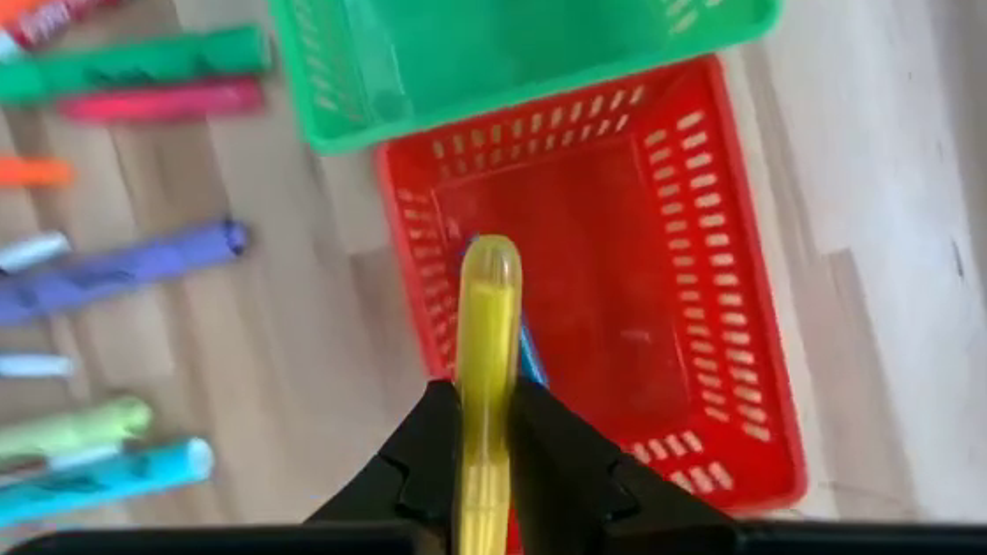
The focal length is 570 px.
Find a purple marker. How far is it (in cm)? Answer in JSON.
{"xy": [57, 289], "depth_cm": 24.2}
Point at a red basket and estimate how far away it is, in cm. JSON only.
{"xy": [596, 171], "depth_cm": 23.5}
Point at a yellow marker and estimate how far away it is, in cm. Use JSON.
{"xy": [490, 263], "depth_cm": 9.7}
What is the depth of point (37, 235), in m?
0.256
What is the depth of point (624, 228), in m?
0.237
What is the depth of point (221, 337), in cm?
25.6
